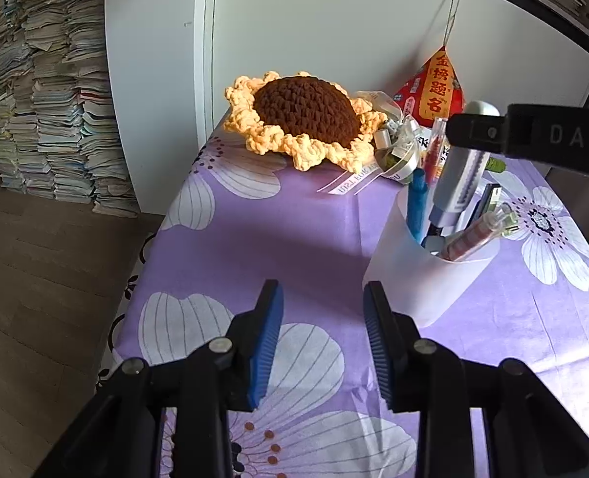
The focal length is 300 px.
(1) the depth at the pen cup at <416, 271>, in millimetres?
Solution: Roughly 164 millimetres
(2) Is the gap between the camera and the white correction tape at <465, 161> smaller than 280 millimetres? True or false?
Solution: True
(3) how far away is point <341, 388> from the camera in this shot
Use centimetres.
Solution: Roughly 18.5 centimetres
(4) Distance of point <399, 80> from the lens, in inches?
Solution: Roughly 23.1 inches
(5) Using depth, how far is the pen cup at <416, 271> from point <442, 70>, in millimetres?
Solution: Roughly 522 millimetres
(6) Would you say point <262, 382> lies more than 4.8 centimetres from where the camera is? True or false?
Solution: True
